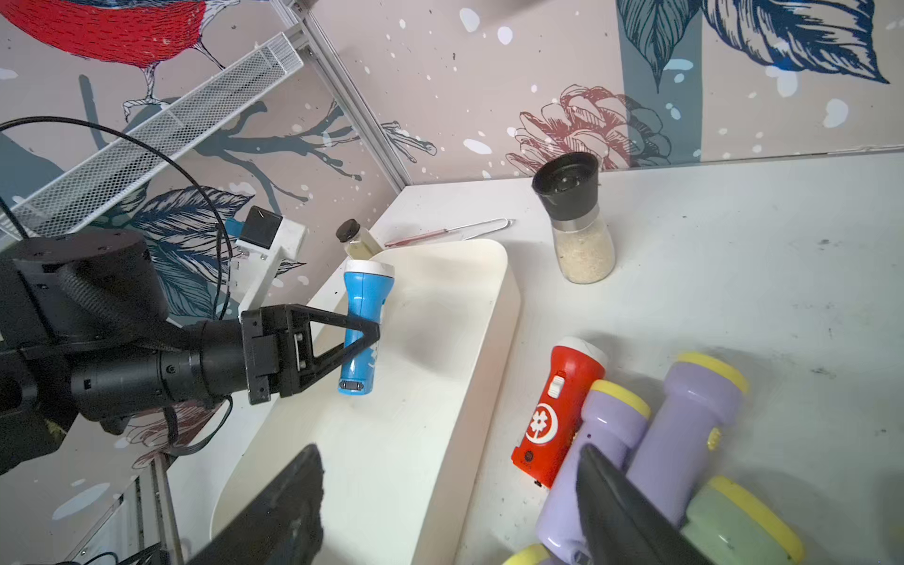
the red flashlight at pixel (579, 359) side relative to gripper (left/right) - right
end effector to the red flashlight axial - 0.157 m
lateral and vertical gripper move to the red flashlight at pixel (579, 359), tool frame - 0.112 m right / 0.095 m down
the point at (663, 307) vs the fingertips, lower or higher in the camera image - higher
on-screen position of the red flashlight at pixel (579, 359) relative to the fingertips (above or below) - above
